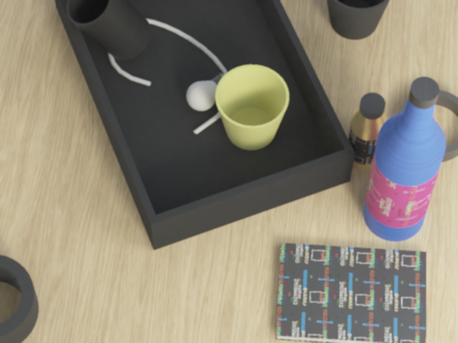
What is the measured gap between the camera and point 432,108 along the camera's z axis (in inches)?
58.78

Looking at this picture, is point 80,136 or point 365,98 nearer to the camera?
point 365,98

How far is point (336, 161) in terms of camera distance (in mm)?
1697

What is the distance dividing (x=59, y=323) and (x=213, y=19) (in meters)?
0.464

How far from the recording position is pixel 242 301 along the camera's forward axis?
1.688m

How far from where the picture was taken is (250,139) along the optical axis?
5.714 ft

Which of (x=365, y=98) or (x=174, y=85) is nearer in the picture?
(x=365, y=98)

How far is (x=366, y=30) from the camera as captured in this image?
183.5 cm

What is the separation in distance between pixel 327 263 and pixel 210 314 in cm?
15.3

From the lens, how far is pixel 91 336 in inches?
65.61

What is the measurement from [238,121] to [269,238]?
0.163 m

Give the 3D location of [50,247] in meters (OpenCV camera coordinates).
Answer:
(-0.217, 0.093, 1.719)

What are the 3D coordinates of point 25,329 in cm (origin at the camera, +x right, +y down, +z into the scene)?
(-23.7, 18.4, 164.6)

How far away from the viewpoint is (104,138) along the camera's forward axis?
5.870 feet

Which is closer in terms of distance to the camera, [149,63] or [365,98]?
[365,98]

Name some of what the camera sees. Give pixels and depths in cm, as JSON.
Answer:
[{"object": "cup", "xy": [251, 105], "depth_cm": 179.9}, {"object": "bulb", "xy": [203, 93], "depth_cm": 177.5}]

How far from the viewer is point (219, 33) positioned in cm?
185.9

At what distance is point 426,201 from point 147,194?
12.92 inches
